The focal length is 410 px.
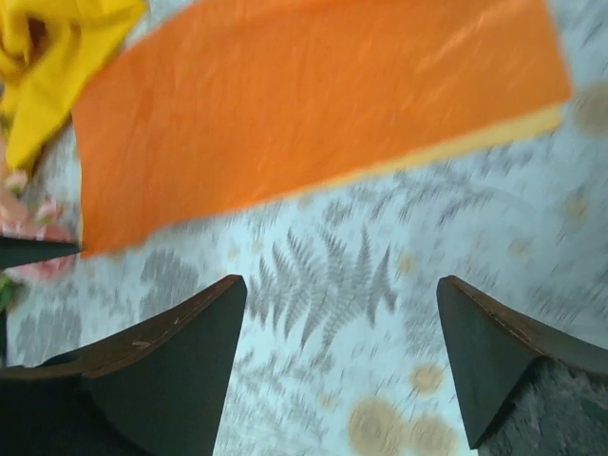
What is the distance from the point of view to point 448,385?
26.4 cm

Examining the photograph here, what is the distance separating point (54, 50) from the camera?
1.993ft

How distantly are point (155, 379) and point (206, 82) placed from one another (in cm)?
42.4

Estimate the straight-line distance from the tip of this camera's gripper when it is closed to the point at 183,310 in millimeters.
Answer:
60

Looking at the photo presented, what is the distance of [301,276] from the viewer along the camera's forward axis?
13.64 inches

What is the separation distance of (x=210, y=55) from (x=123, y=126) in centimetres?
15.4

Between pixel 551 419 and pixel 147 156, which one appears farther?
pixel 147 156

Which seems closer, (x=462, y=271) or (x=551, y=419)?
(x=551, y=419)

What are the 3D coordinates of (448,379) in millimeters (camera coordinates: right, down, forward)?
(97, 101, 264)

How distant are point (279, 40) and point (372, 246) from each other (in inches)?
9.01

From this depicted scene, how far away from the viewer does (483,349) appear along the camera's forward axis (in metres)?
0.098

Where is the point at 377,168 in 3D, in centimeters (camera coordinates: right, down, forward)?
(5.9, -4.7, 32.2)

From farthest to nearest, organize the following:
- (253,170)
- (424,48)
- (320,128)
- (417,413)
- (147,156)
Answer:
(147,156)
(253,170)
(320,128)
(424,48)
(417,413)

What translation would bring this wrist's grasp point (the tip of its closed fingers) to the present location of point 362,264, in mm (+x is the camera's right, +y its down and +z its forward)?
(32, 8, 168)

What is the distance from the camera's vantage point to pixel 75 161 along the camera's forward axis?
59.2 centimetres

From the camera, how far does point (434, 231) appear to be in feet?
0.946

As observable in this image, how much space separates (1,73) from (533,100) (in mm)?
701

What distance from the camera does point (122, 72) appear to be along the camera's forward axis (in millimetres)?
556

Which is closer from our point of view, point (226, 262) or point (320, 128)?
point (320, 128)

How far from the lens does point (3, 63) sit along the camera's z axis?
0.604m

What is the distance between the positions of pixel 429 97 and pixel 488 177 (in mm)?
78

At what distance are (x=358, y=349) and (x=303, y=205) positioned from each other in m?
0.129

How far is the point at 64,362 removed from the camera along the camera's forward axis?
76mm

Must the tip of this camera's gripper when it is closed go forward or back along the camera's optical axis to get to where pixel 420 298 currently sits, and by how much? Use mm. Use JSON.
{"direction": "forward", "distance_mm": 137}

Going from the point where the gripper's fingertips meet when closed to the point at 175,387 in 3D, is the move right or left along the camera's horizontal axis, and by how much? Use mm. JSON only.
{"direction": "left", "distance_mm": 41}

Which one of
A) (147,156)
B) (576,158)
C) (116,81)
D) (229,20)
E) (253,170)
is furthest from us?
(116,81)

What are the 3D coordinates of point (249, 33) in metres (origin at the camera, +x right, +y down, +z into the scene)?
(-0.055, -0.200, 0.430)
